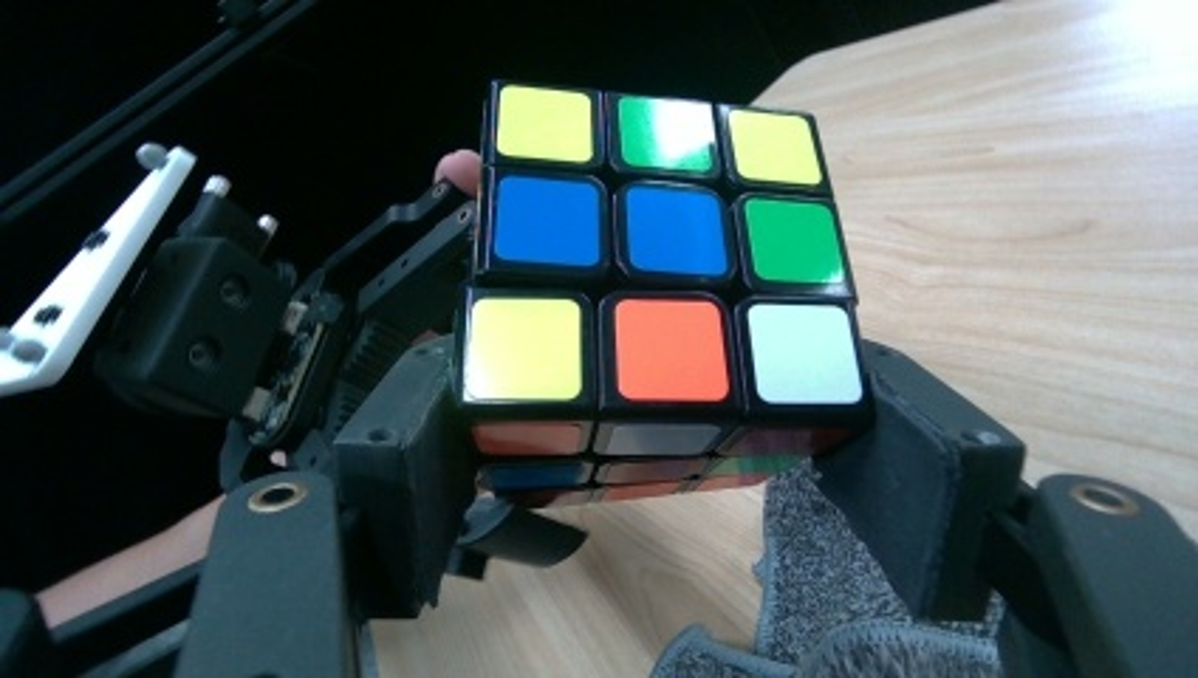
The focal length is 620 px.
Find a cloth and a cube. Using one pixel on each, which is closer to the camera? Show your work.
Cloth: pixel (832, 594), depth ≈ 18.6 cm
Cube: pixel (656, 241), depth ≈ 8.4 cm
Depths: 8.4 < 18.6
Closer to the camera: cube
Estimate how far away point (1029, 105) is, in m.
0.33
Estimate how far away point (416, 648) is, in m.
0.30
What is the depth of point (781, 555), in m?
0.21
